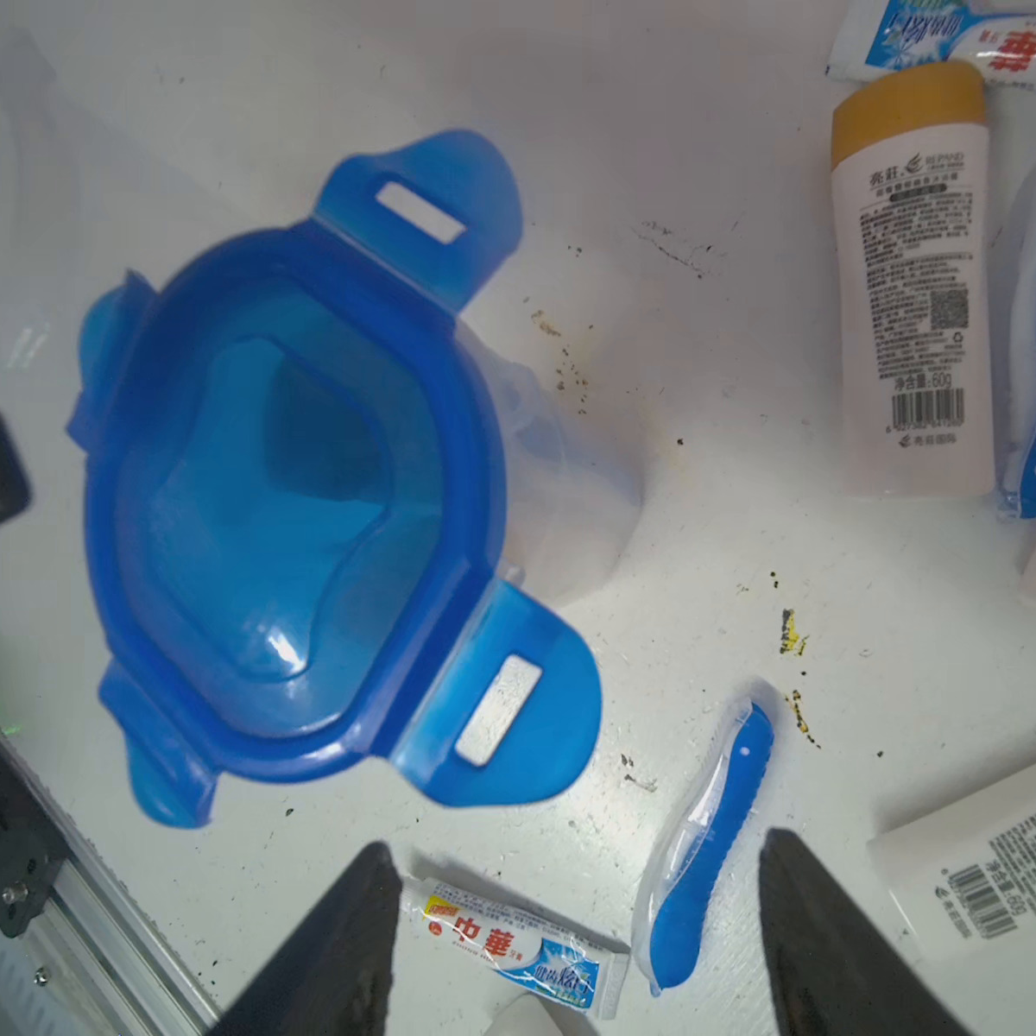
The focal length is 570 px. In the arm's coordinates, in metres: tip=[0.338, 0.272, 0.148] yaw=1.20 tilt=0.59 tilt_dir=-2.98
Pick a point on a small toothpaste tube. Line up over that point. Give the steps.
Small toothpaste tube: pixel (547, 958)
Where the gripper would land: (659, 699)
Gap right in the image ≈ -0.045 m
Gap up in the image ≈ -0.100 m
Image right, in the arm's axes = (cos(yaw), sin(yaw)) = (cos(1.20), sin(1.20)) = (0.362, 0.932)
Image up, in the arm's axes = (-sin(yaw), cos(yaw)) = (-0.932, 0.362)
Move = gap right × image right + gap up × image up = -0.045 × (0.362, 0.932) + (-0.100) × (-0.932, 0.362) = (0.077, -0.078) m
Goal = tip + move = (0.338, 0.272) + (0.077, -0.078) = (0.415, 0.194) m
Length of the move = √(0.077² + (-0.078)²) = 0.110 m
Already lined up (within 0.02 m)? 0.110 ≥ 0.02, so no
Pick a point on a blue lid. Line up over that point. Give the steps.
Blue lid: pixel (283, 426)
Where the gripper would land: (659, 699)
Gap right in the image ≈ -0.046 m
Gap up in the image ≈ 0.070 m
Image right, in the arm's axes = (cos(yaw), sin(yaw)) = (cos(1.20), sin(1.20)) = (0.362, 0.932)
Image up, in the arm's axes = (-sin(yaw), cos(yaw)) = (-0.932, 0.362)
Move = gap right × image right + gap up × image up = -0.046 × (0.362, 0.932) + 0.070 × (-0.932, 0.362) = (-0.082, -0.018) m
Goal = tip + move = (0.338, 0.272) + (-0.082, -0.018) = (0.256, 0.254) m
Length of the move = √((-0.082)² + (-0.018)²) = 0.084 m
Already lined up (within 0.02 m)? 0.084 ≥ 0.02, so no
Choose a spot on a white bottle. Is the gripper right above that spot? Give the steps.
White bottle: pixel (910, 131)
Where the gripper would land: (659, 699)
Gap right in the image ≈ 0.078 m
Gap up in the image ≈ 0.170 m
Image right, in the arm's axes = (cos(yaw), sin(yaw)) = (cos(1.20), sin(1.20)) = (0.362, 0.932)
Image up, in the arm's axes = (-sin(yaw), cos(yaw)) = (-0.932, 0.362)
Move = gap right × image right + gap up × image up = 0.078 × (0.362, 0.932) + 0.170 × (-0.932, 0.362) = (-0.130, 0.134) m
Goal = tip + move = (0.338, 0.272) + (-0.130, 0.134) = (0.208, 0.406) m
Length of the move = √((-0.130)² + 0.134²) = 0.187 m
Lined up (within 0.02 m)? 0.187 ≥ 0.02, so no
